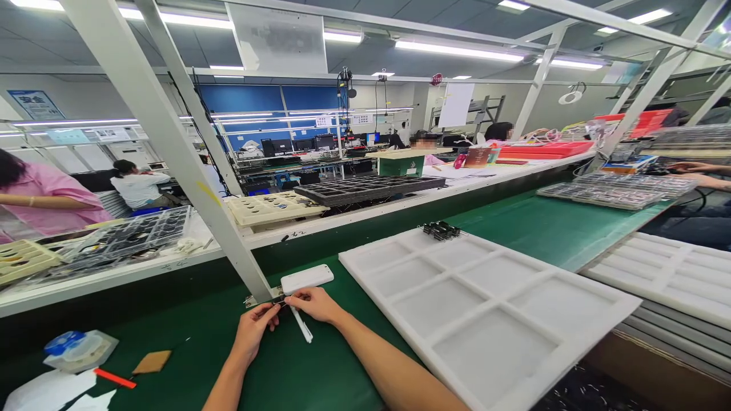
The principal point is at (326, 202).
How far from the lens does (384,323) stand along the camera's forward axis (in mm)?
390

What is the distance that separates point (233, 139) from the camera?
11.081 ft

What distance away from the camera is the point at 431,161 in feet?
5.582

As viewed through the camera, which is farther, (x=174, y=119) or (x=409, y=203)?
(x=409, y=203)

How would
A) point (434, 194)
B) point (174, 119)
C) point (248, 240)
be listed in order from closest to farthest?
point (174, 119)
point (248, 240)
point (434, 194)

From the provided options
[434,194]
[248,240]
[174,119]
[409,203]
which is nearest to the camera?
[174,119]

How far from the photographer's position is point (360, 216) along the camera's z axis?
0.538m

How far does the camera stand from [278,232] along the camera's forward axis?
0.455 meters

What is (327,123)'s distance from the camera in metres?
3.431

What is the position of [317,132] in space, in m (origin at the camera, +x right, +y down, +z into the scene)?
(-0.182, -1.801, 3.446)

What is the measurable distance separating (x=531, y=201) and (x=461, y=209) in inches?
26.33

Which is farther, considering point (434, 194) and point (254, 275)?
point (434, 194)

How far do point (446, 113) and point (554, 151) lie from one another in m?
0.743

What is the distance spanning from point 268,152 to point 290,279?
3.606 metres

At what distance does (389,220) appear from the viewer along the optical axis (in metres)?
1.229

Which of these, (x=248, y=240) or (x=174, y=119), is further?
(x=248, y=240)

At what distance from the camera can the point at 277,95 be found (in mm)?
4413

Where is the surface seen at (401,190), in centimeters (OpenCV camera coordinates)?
(21.9, -4.9, 52.5)

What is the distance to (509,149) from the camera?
1112 millimetres

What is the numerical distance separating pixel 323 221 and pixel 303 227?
2.54 inches

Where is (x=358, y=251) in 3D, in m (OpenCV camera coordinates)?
(0.107, 0.218, 0.614)

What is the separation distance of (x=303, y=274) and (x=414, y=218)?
1124 mm

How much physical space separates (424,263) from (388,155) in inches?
22.25
